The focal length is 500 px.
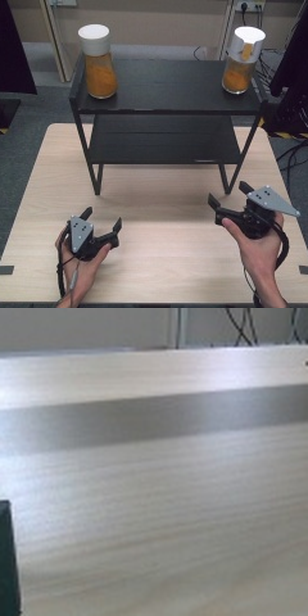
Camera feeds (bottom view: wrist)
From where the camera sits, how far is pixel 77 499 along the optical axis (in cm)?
21.3

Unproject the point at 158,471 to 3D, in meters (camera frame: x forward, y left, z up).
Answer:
(0.236, -0.003, -0.005)

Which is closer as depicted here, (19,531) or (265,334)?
(19,531)

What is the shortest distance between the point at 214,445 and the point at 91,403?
0.088 m

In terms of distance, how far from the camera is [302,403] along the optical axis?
32.7 centimetres

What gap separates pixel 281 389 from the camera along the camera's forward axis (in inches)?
13.84

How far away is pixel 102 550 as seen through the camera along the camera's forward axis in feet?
0.596

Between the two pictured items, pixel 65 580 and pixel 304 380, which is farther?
pixel 304 380

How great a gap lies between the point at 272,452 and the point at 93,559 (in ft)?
0.405

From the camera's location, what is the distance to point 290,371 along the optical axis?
396 millimetres

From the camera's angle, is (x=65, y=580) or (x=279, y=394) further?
(x=279, y=394)

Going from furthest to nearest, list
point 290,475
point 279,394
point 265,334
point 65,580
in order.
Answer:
1. point 265,334
2. point 279,394
3. point 290,475
4. point 65,580

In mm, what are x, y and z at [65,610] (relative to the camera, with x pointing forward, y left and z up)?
(154, 27, -45)

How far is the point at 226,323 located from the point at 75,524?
160.8cm

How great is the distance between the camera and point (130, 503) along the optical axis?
0.210 meters

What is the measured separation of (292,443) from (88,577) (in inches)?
5.91

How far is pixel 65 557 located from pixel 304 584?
83mm

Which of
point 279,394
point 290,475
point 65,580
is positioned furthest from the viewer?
point 279,394

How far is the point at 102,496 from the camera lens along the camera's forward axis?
215 mm

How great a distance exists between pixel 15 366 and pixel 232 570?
0.268 metres

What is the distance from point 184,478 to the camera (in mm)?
231

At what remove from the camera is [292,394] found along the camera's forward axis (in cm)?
34.6

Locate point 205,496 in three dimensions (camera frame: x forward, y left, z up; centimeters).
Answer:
(21.7, -2.2, -1.5)
